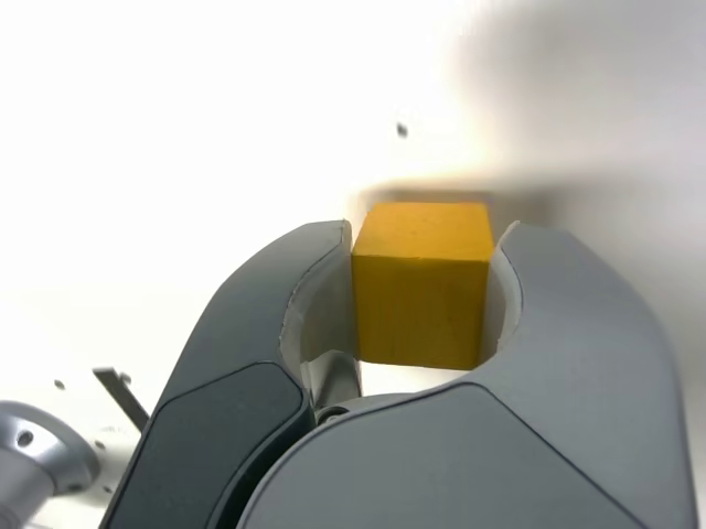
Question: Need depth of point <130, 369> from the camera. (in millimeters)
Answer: 280 mm.

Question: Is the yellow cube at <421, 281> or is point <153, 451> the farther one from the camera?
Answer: The yellow cube at <421, 281>.

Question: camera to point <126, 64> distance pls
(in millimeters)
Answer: 172 mm.

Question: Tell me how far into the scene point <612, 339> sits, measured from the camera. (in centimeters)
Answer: 6.8 cm.

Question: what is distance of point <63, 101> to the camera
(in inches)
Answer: 7.3 in.

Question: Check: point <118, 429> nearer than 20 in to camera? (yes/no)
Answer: Yes.

